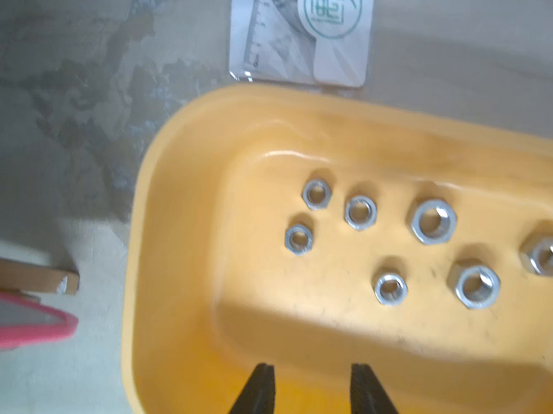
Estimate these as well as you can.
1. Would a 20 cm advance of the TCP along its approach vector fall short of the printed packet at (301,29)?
No.
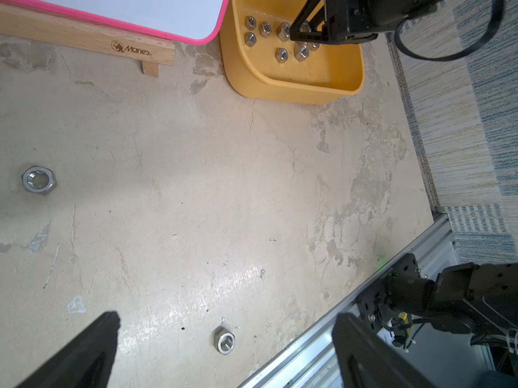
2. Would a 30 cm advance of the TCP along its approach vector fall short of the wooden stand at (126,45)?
No.
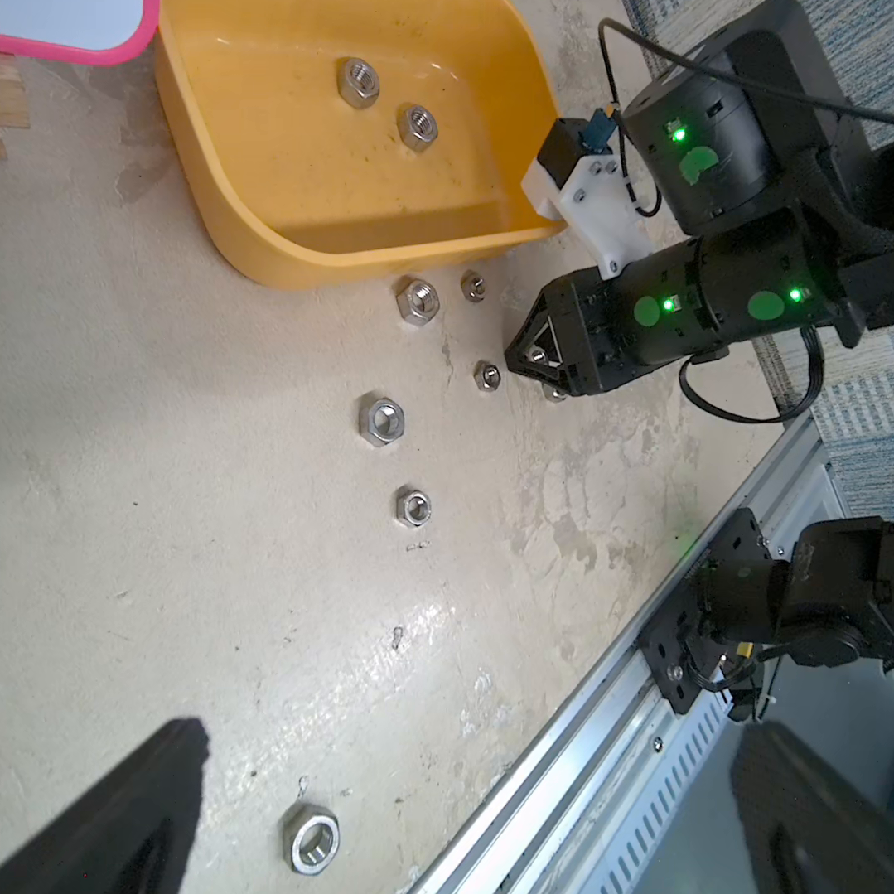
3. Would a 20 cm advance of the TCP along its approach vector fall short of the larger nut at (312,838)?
No.
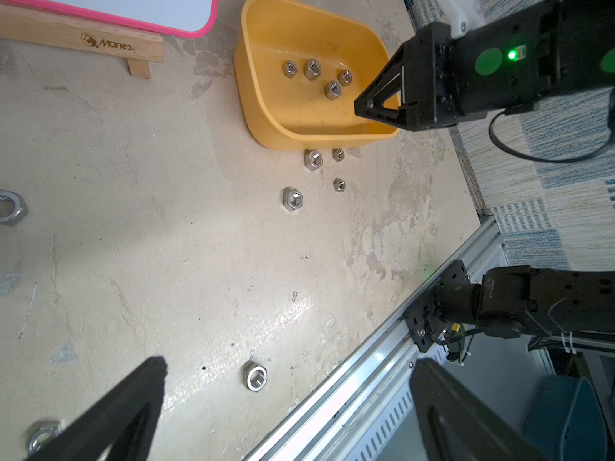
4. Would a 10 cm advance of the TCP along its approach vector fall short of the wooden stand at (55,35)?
Yes.
